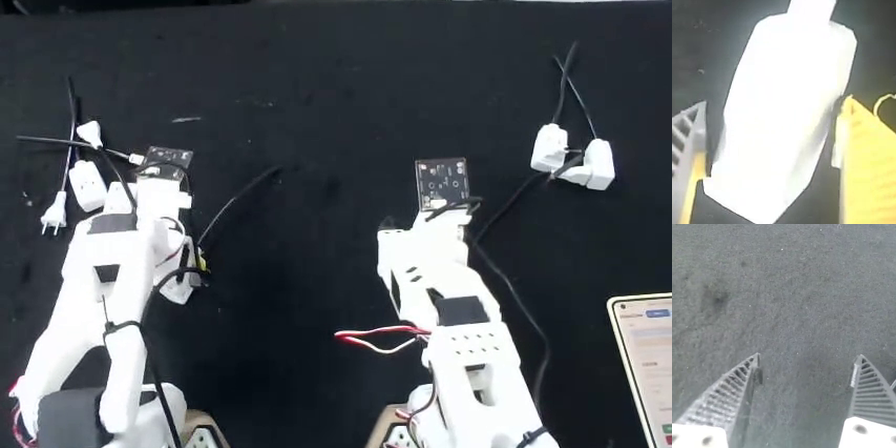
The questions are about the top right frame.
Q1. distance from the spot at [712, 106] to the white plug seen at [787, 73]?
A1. approximately 3.4cm

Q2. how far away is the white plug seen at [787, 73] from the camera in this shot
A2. approximately 11.0cm

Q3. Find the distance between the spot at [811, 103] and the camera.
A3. approximately 11.4cm

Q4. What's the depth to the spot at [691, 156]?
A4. approximately 10.7cm

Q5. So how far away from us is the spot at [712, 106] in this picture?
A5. approximately 13.6cm

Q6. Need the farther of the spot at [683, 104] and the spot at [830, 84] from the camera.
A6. the spot at [683, 104]

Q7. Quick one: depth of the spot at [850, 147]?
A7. approximately 11.1cm

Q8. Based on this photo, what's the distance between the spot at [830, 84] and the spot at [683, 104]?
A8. approximately 4.5cm

